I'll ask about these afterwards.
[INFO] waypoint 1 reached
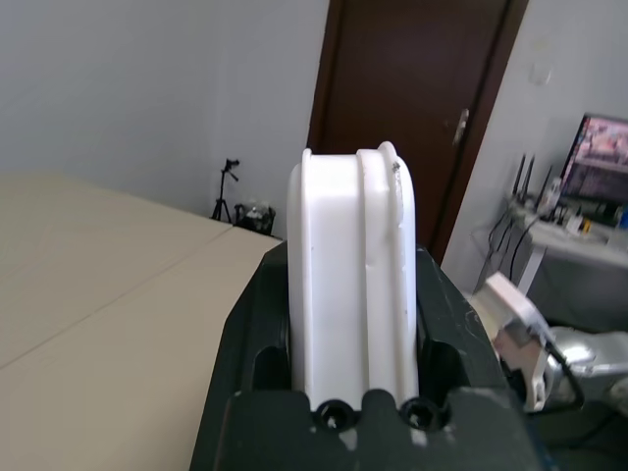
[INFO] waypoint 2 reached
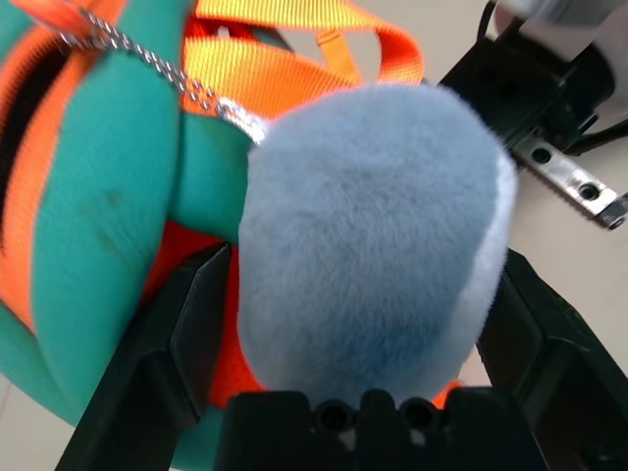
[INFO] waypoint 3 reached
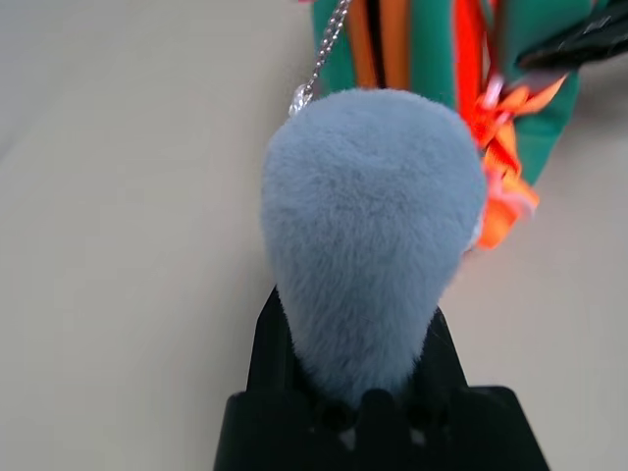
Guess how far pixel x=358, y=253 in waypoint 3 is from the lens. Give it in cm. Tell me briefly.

Close to 7.5 centimetres.

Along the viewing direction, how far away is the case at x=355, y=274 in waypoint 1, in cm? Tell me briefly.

8.5 centimetres from the camera.

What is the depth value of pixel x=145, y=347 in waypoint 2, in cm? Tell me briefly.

Depth: 7.7 centimetres.

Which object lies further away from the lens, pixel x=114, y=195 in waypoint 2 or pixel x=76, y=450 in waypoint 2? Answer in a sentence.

Pixel x=114, y=195 in waypoint 2 sits farther back.

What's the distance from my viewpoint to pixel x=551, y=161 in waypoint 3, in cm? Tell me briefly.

Close to 30.0 centimetres.

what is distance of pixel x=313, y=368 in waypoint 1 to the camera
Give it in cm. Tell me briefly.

8.2 centimetres, roughly.

